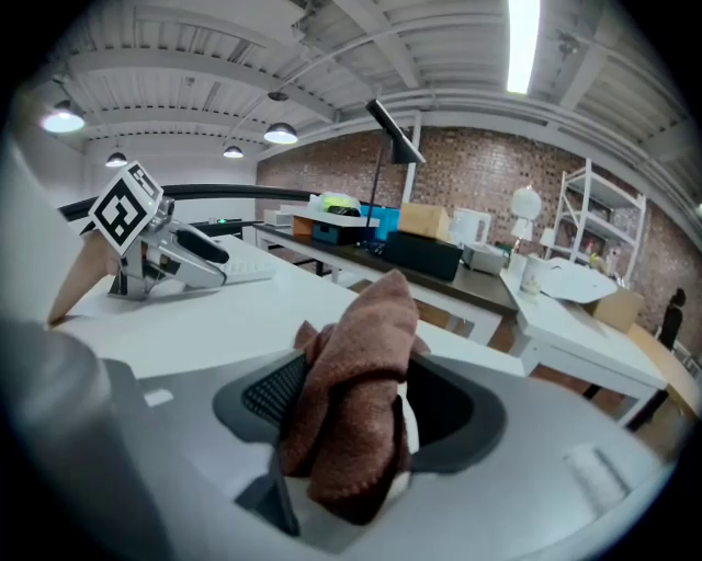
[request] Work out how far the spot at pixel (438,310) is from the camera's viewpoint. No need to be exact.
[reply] Measured from the camera, the spot at pixel (438,310) is 64 in away.
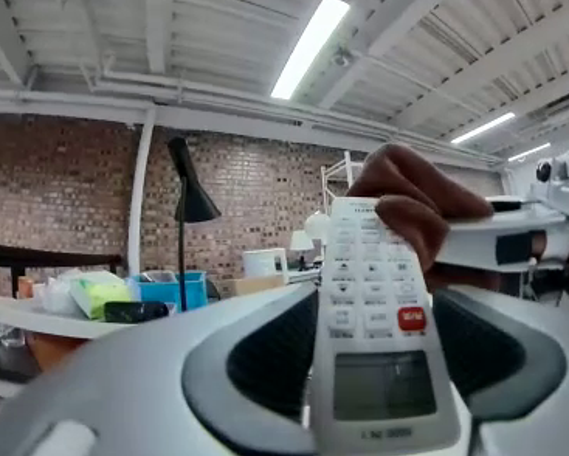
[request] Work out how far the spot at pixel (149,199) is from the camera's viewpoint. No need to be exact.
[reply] Measured from the camera, the spot at pixel (149,199) is 97 in away.
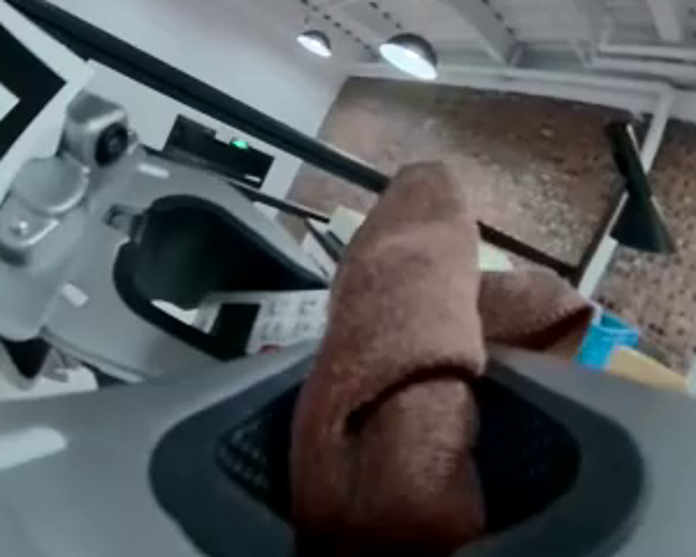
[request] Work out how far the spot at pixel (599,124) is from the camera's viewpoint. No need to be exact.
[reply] Measured from the camera, the spot at pixel (599,124) is 87 in away.
